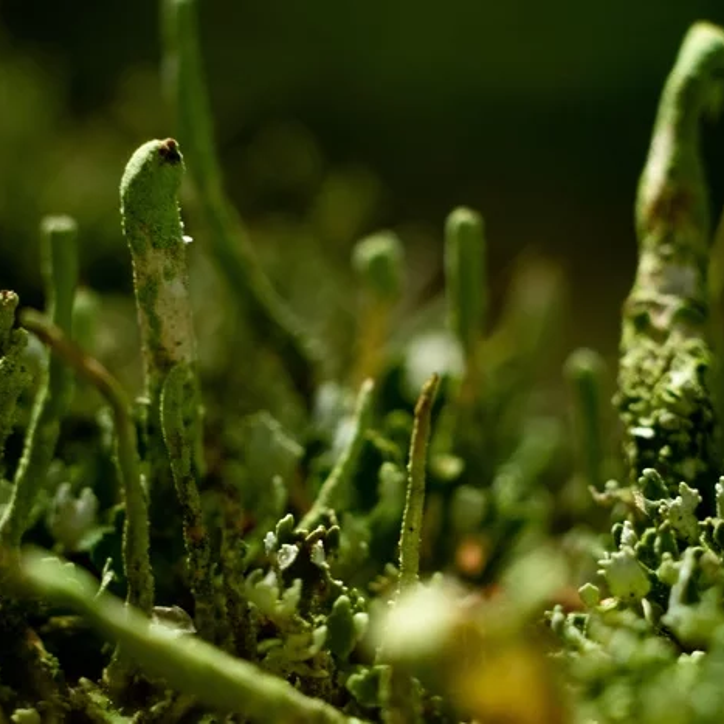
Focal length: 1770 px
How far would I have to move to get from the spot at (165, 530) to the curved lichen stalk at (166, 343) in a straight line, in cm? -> 0.9
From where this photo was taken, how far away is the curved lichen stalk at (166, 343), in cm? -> 7.4
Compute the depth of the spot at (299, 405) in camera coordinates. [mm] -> 101
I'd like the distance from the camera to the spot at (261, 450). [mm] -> 85
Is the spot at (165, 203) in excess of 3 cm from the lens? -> Yes
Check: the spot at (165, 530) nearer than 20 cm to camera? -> Yes
